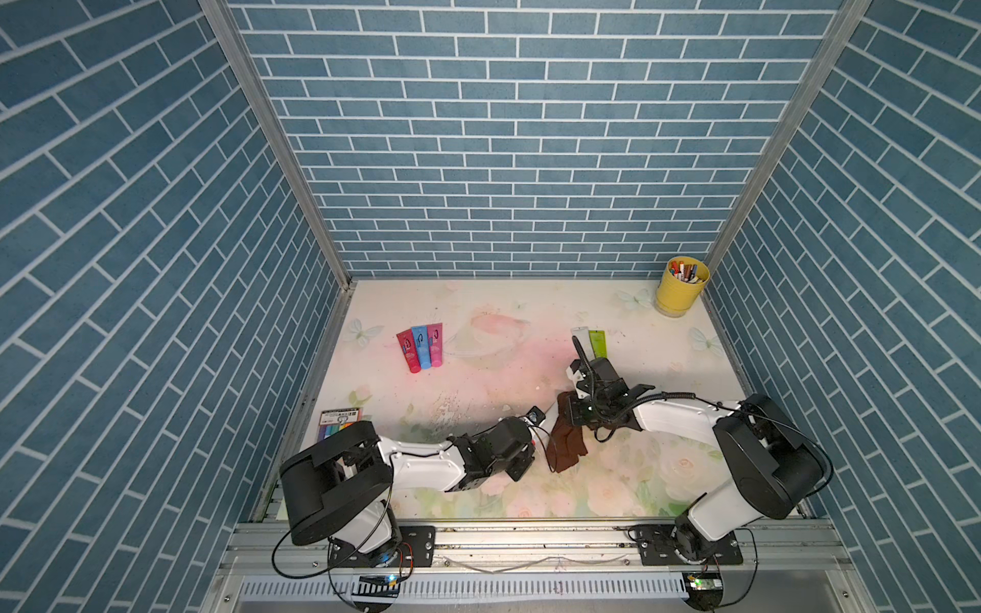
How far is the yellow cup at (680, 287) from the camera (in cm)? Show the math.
Actual size ≈ 11.7 cm
Edges: (659, 280), (700, 294)
Size in pixels = √((700 − 659)² + (294 − 280)²) = 43 px
Focal length ≈ 380 px
Depth = focal length × actual size ÷ size in pixels = 380 × 11.7 ÷ 43 = 103.4 cm
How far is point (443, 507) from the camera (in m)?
0.80
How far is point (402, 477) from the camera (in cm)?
49.1
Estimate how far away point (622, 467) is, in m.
0.86
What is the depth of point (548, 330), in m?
1.11
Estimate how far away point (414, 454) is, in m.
0.54
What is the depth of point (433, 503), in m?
0.81
